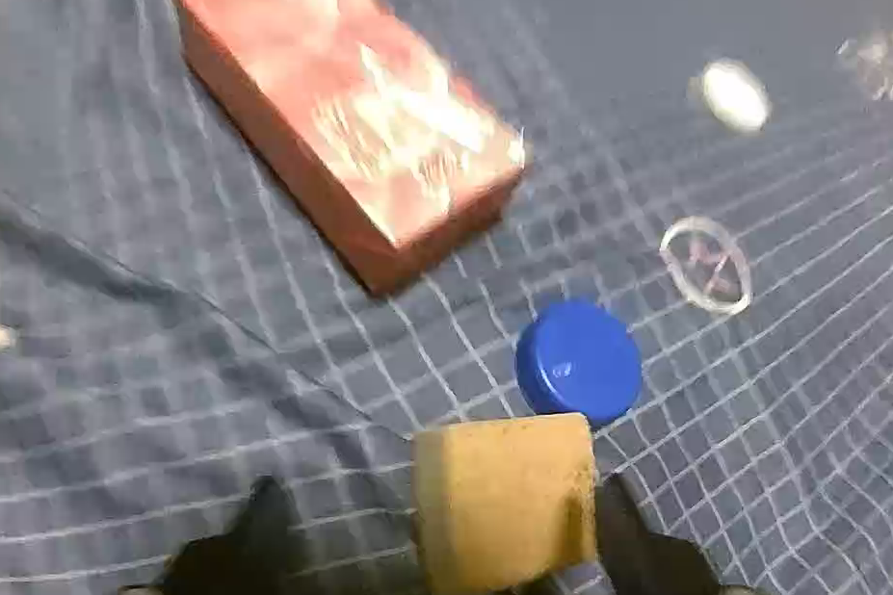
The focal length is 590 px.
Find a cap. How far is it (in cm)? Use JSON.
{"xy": [577, 363], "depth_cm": 19.1}
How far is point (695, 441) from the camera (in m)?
0.203
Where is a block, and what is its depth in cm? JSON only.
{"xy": [505, 505], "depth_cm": 15.5}
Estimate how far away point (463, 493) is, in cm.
15.3
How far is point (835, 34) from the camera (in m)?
0.315
